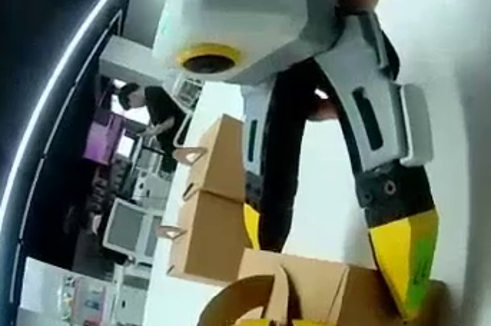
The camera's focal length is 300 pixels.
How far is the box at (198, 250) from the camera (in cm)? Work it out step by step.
Physical span ≈ 10.1 cm
Edges: (188, 280), (217, 196)
Apparent span = √((217 − 188)² + (280 − 196)²) = 89 px
Distance from the camera = focal length × physical span / apparent span = 300 × 10.1 / 89 = 34.0 cm
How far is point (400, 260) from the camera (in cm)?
11.1
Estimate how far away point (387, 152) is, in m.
0.11
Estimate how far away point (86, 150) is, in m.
2.81
